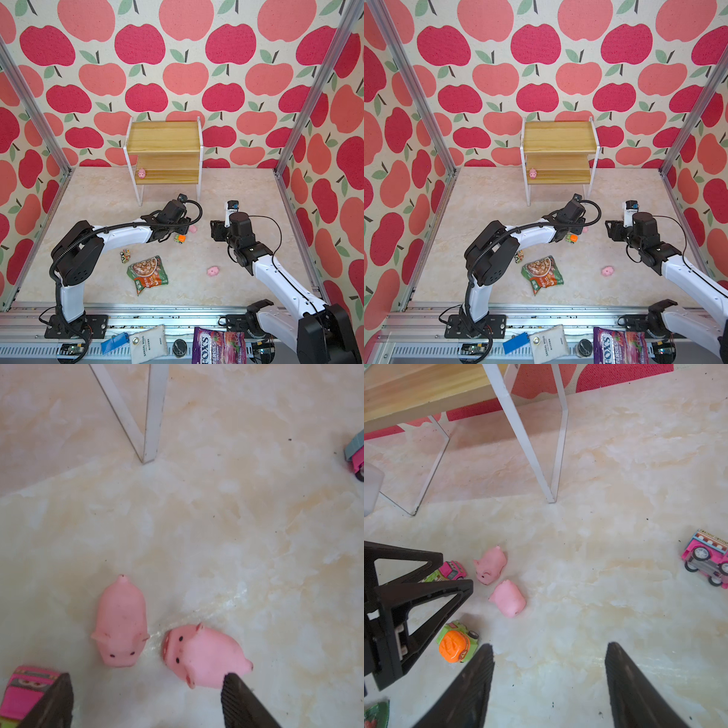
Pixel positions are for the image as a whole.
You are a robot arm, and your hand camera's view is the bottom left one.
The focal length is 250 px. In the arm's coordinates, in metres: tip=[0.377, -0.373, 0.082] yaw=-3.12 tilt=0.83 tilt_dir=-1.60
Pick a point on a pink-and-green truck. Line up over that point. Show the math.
Pink-and-green truck: at (21, 694)
Where the gripper would land: (140, 668)
Offset right in the image ~ -0.062 m
Offset up in the image ~ -0.009 m
Image right, in the arm's axes = (cos(yaw), sin(yaw)) = (cos(-3.12), sin(-3.12)) = (-1.000, -0.022)
Image up, in the arm's axes = (-sin(yaw), cos(yaw)) = (0.022, -1.000)
Move = offset right * image right + offset up * image up = -0.062 * (-1.000, -0.022) + (-0.009) * (0.022, -1.000) = (0.062, 0.010) m
Target = tip + move = (0.377, -0.373) + (0.062, 0.010) = (0.439, -0.363) m
Distance to move = sqrt(0.062**2 + 0.010**2) = 0.063 m
Lined up before the move (within 0.02 m)? 0.063 >= 0.02, so no
